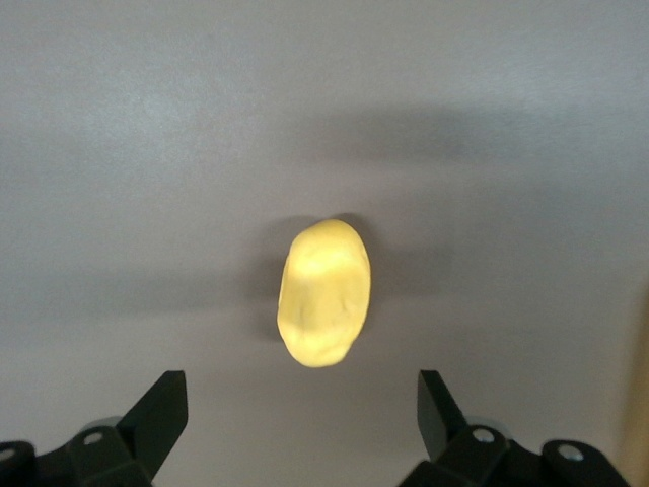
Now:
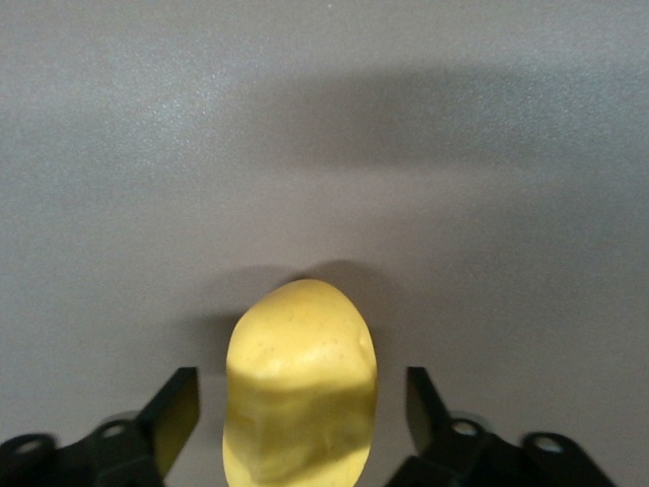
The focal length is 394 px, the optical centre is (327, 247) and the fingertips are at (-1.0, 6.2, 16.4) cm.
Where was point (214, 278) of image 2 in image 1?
[264, 225]
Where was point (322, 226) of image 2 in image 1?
[339, 193]
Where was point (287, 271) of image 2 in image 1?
[314, 218]
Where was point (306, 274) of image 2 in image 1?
[327, 218]
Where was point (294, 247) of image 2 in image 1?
[318, 205]
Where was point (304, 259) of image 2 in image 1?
[325, 212]
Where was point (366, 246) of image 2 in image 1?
[365, 205]
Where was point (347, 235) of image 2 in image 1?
[354, 199]
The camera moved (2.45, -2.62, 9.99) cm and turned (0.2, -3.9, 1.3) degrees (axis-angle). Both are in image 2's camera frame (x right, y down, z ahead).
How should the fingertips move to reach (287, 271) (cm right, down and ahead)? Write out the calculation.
Same point in image 1: (314, 218)
Lens distortion: small
Corrected for the turn = (314, 218) rotated by (-0.2, 3.9, -1.3) degrees = (340, 219)
Shift in x = 340 − 287 = 53 px
Pixels from centre = 340 − 327 = 13 px
Depth = (focal length × move right − pixels from centre × move ahead) ÷ shift = (394 × 2.45 − 13 × 9.99) ÷ 53 = (965.3 − 129.87) ÷ 53 = 835.43 ÷ 53 = 15.8 cm
Right of the camera = (x − centre x) × depth ÷ focal length = (287 − 327) × 15.8 ÷ 394 = -1.6 cm
Down from the camera = (y − centre y) × depth ÷ focal length = (271 − 247) × 15.8 ÷ 394 = 1.0 cm
From the fingertips = (right, down, depth) − fingertips = (-1.6, 1.0, 15.8) − (-1.0, 6.2, 16.4) = (-0.6, -5.2, -0.6) cm
Between the fingers? no
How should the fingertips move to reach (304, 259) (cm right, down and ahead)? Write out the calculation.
Same point in image 1: (325, 212)
Lens distortion: small
Corrected for the turn = (325, 212) rotated by (-0.2, 3.9, -1.3) degrees = (351, 213)
Shift in x = 351 − 304 = 47 px
Pixels from centre = 351 − 327 = 24 px
Depth = (focal length × move right − pixels from centre × move ahead) ÷ shift = (394 × 2.45 − 24 × 9.99) ÷ 47 = (965.3 − 239.76) ÷ 47 = 725.54 ÷ 47 = 15.4 cm
Right of the camera = (x − centre x) × depth ÷ focal length = (304 − 327) × 15.4 ÷ 394 = -0.9 cm
Down from the camera = (y − centre y) × depth ÷ focal length = (259 − 247) × 15.4 ÷ 394 = 0.5 cm
From the fingertips = (right, down, depth) − fingertips = (-0.9, 0.5, 15.4) − (-1.0, 6.2, 16.4) = (0.1, -5.7, -1.0) cm
Between the fingers? no
